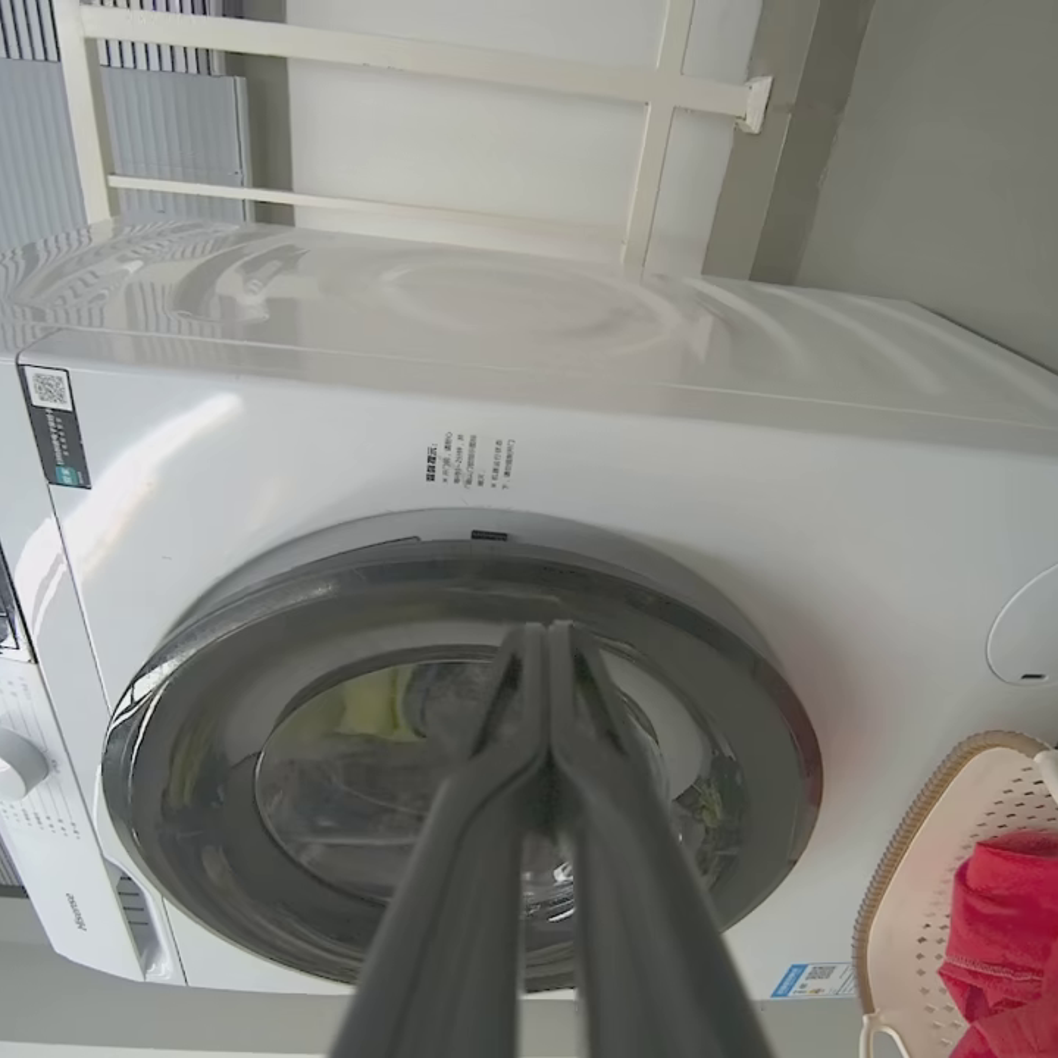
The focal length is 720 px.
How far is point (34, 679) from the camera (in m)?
0.44
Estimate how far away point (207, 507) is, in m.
0.37
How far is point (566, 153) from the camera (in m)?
0.95
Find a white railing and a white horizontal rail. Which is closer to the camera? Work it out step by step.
White railing: pixel (673, 93), depth ≈ 89.8 cm
White horizontal rail: pixel (594, 232), depth ≈ 100.5 cm
Compare the depths: 89.8 < 100.5
Answer: white railing
